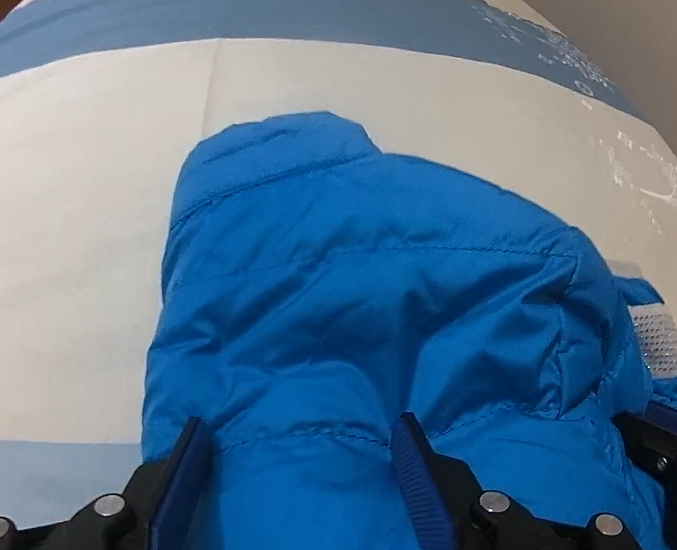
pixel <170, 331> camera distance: 12.8 centimeters
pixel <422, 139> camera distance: 28.7 centimeters
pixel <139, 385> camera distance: 16.4 centimeters
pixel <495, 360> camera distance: 12.5 centimeters
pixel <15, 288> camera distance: 17.4 centimeters
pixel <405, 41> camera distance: 38.1 centimeters
